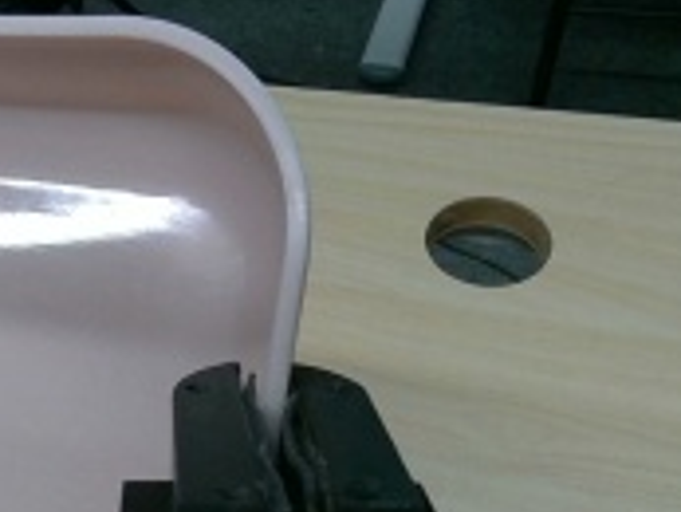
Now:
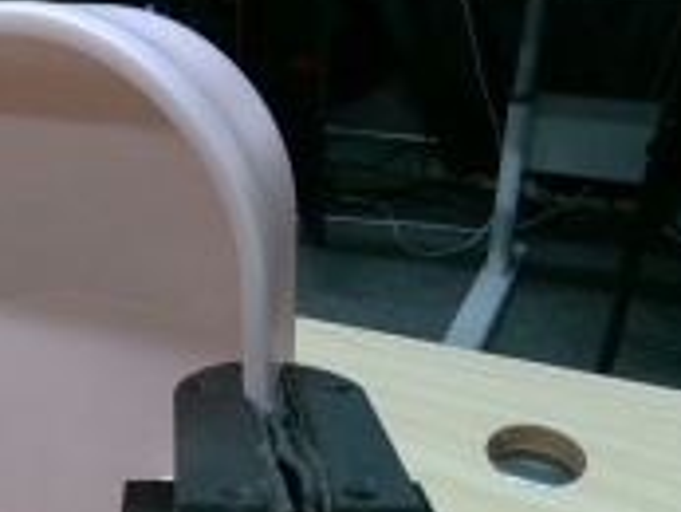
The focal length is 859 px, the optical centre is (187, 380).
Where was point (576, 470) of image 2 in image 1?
[538, 250]
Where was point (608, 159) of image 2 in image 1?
out of view
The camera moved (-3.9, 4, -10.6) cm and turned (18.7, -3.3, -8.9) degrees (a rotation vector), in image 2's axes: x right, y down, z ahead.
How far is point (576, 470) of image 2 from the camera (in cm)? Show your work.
In image 1: (538, 250)
Lens distortion: small
Corrected for the turn = (538, 250) rotated by (-18.7, 3.3, 8.9) degrees = (597, 595)
Shift in y = 595 − 470 = 125 px
Pixels from centre = 595 − 380 = 215 px
Depth = (focal length × move down − pixels from centre × move ahead) ÷ shift = (859 × 4 − 215 × (-10.6)) ÷ 125 = (3436 − (-2279)) ÷ 125 = 5715 ÷ 125 = 45.7 cm
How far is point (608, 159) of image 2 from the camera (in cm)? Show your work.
In image 1: out of view, so can't triangulate
Depth ≈ 153.8 cm
